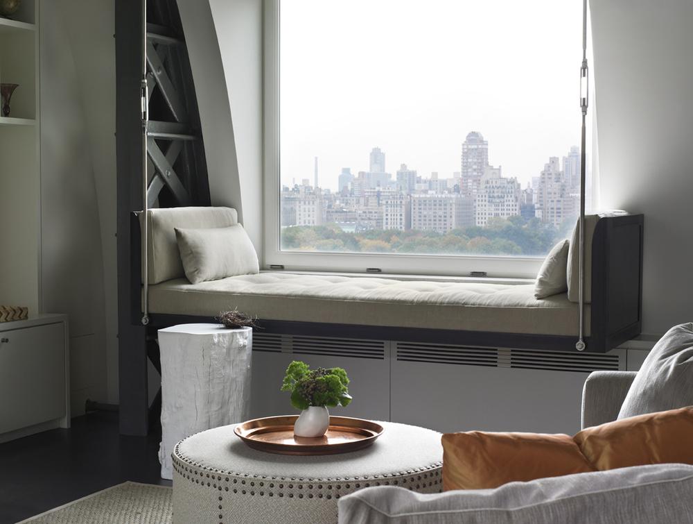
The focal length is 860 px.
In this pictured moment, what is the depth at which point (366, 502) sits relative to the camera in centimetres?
109

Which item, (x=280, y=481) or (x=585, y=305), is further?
(x=585, y=305)

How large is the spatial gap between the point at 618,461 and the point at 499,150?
3740mm

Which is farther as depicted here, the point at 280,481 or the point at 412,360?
the point at 412,360

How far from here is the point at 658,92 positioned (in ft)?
13.9

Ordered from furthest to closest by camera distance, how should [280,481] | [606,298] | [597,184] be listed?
[597,184] > [606,298] > [280,481]

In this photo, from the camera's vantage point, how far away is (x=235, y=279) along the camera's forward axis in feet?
16.2

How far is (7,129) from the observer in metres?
5.04

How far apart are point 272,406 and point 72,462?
3.46 feet

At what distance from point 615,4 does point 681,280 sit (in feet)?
4.59

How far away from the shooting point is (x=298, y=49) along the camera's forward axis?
549cm

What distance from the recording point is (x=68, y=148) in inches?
205

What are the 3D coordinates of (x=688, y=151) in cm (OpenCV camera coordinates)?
(168, -54, 424)

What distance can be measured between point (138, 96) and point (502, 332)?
7.91ft

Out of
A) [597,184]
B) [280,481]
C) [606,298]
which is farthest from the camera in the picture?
[597,184]

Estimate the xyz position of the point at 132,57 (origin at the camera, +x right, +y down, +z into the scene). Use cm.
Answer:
(-120, -114, 482)

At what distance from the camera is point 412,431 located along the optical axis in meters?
3.03

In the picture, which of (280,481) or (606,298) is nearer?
(280,481)

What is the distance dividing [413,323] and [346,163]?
161 centimetres

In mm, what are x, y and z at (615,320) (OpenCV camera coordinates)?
(1217, 263, 3896)

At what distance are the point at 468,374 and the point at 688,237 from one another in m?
1.30

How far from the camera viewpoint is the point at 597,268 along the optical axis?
373 cm

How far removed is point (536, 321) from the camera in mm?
3898
